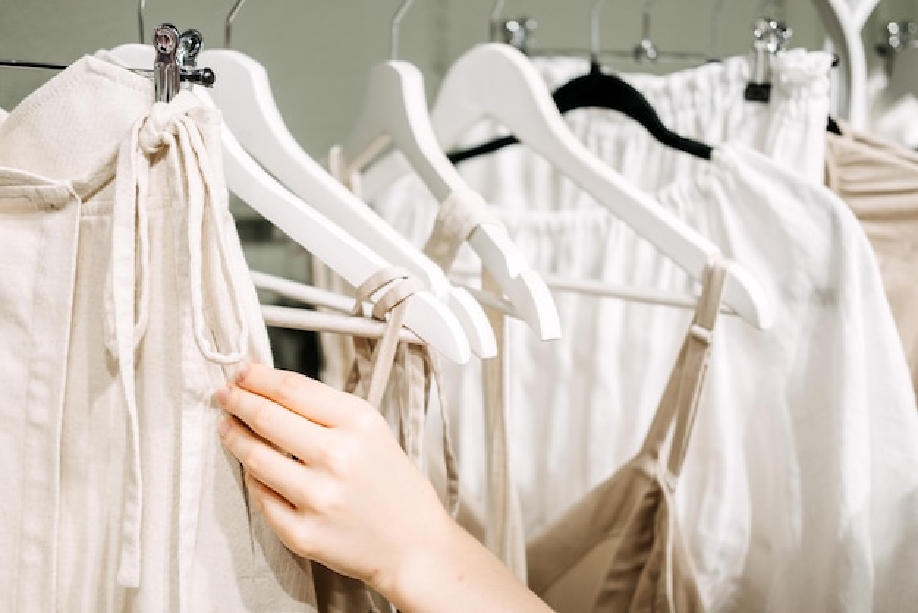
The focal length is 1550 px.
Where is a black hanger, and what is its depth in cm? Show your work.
Pixel: (604, 98)
Opposite edges: (449, 157), (710, 145)
Apparent span = √((710 - 449)² + (157 - 145)²) = 261 px
Physical span ≈ 23.9 cm
Distance from the camera = focal length × physical span / apparent span = 1550 × 23.9 / 261 = 141.9 cm
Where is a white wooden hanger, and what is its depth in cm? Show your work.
Pixel: (552, 140)
Opposite edges: (449, 72), (772, 307)
Apparent span = √((772 - 449)² + (307 - 72)²) = 399 px
Physical span ≈ 33.5 cm
Distance from the camera = focal length × physical span / apparent span = 1550 × 33.5 / 399 = 130.1 cm
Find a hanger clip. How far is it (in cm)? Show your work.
Pixel: (764, 54)
Opposite edges: (755, 100), (773, 19)
Apparent span = √((773 - 755)² + (100 - 19)²) = 83 px
Physical span ≈ 7.5 cm
Distance from the camera = focal length × physical span / apparent span = 1550 × 7.5 / 83 = 140.1 cm
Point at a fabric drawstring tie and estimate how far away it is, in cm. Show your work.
Pixel: (132, 277)
Opposite edges: (137, 585), (181, 93)
Apparent span = √((181 - 137)² + (585 - 93)²) = 494 px
Physical span ≈ 32.1 cm
Distance from the camera = focal length × physical span / apparent span = 1550 × 32.1 / 494 = 100.7 cm
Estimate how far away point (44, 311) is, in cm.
103.9
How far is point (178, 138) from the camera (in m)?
1.005
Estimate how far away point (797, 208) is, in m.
1.308
